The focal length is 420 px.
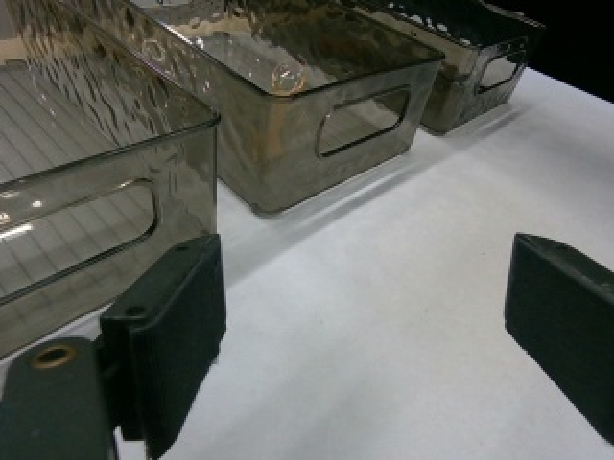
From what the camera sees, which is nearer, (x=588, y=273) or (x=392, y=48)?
(x=588, y=273)

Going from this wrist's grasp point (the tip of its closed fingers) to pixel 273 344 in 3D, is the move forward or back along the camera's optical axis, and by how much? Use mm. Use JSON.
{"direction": "forward", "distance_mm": 75}

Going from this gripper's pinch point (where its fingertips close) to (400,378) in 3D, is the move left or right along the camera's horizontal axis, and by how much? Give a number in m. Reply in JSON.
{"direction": "right", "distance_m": 0.024}

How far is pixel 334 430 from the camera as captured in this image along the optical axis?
16.3cm

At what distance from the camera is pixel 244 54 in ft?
1.366

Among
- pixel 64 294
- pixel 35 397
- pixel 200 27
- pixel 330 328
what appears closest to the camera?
pixel 35 397

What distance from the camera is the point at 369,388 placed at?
17.7cm

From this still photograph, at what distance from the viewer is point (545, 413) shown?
178 millimetres

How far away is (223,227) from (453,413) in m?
0.149

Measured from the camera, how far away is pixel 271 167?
22.2 cm

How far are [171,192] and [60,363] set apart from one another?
0.119m

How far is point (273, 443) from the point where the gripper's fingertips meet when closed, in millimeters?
90

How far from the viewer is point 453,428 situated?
16.8cm

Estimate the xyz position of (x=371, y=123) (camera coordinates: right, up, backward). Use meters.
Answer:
(0.054, 0.089, -0.347)

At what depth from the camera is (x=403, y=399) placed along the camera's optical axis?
175 mm

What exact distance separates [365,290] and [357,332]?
0.089 ft

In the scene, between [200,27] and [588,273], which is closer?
[588,273]

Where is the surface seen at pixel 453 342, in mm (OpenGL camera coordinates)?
(72, -55, -200)

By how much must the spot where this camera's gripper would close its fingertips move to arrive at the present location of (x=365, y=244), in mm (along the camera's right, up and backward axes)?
(17, -1, -129)

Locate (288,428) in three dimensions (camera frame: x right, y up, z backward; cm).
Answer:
(-0.7, -7.7, -16.1)

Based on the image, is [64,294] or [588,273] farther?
[64,294]

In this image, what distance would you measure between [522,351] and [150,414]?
18.9 cm

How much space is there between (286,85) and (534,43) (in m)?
0.238

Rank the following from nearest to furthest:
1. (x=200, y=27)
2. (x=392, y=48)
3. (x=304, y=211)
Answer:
(x=304, y=211)
(x=392, y=48)
(x=200, y=27)

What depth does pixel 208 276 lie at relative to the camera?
0.090 m

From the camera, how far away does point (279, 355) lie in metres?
0.184

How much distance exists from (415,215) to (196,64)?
0.158 meters
